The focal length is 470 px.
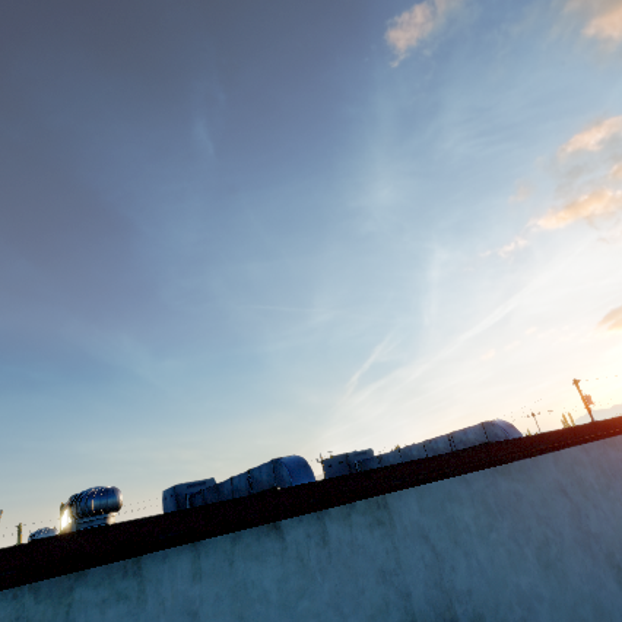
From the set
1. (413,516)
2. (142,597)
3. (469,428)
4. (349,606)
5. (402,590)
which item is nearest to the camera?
(142,597)

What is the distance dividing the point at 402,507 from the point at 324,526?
0.98m

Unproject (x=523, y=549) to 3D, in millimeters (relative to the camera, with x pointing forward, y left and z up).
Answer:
(5865, -2495, -2759)

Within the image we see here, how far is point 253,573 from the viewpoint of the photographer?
14.4 feet

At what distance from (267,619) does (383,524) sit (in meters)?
1.45

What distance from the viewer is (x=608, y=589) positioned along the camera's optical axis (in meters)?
6.23

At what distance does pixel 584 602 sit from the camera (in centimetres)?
597

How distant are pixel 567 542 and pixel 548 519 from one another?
35 cm

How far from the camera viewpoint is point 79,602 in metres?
3.75

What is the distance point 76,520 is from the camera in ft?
19.5

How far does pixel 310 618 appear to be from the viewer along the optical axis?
4468 millimetres

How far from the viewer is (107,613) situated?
381 centimetres

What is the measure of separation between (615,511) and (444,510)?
10.1 feet

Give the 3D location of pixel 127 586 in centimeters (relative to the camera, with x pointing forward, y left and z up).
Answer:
(393, 142, -211)

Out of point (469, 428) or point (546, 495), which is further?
point (469, 428)

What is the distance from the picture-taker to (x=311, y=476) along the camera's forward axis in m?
7.58

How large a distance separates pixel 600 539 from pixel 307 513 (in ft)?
14.3

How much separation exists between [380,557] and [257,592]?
132 cm

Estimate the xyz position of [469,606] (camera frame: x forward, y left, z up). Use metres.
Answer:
(5.24, -1.64, -3.01)

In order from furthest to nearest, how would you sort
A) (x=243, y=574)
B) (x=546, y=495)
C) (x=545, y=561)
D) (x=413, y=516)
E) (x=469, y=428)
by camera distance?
(x=469, y=428), (x=546, y=495), (x=545, y=561), (x=413, y=516), (x=243, y=574)

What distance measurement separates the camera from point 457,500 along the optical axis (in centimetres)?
571

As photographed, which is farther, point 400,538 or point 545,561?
point 545,561
